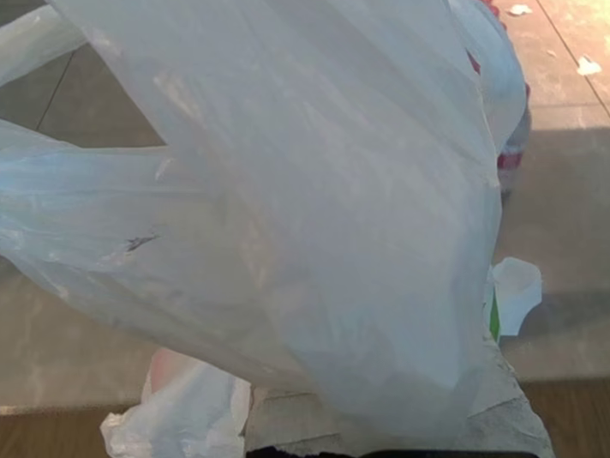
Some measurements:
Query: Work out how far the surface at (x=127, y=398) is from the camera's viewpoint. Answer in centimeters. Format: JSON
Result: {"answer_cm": 79.5}
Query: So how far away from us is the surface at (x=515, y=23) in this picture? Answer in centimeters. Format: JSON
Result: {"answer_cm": 141.3}
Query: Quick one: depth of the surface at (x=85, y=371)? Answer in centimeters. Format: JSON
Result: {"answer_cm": 82.7}
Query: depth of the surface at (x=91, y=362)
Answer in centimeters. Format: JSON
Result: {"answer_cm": 83.8}
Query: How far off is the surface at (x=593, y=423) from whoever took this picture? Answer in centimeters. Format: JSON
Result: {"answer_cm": 73.6}
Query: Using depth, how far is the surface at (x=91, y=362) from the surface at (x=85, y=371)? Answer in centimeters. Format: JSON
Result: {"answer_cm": 1.6}
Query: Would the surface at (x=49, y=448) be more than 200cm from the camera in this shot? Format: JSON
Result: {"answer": false}
